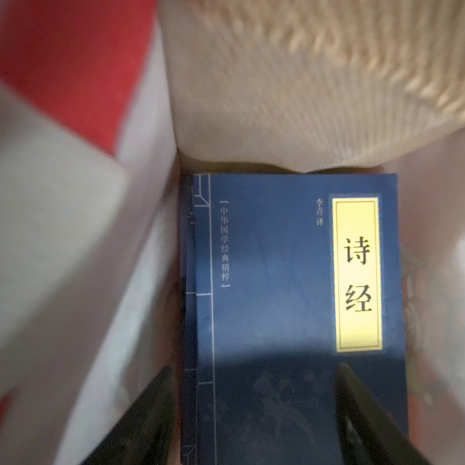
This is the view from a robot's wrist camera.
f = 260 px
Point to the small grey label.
I can't spot any small grey label.
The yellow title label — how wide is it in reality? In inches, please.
1.1 in
